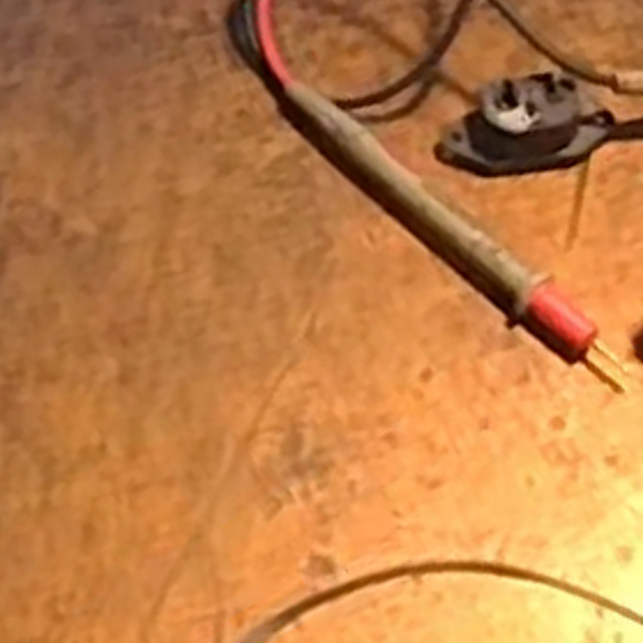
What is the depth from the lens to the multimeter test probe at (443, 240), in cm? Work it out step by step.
Edge pixels: (280, 90), (623, 379)
Actual size across the view ≈ 11.6 cm
Apparent size = sqrt((623 - 280)^2 + (379 - 90)^2) = 449 px
Focal length ≈ 1560 px
Depth = focal length * actual size / apparent size = 1560 * 11.6 / 449 = 40.3 cm
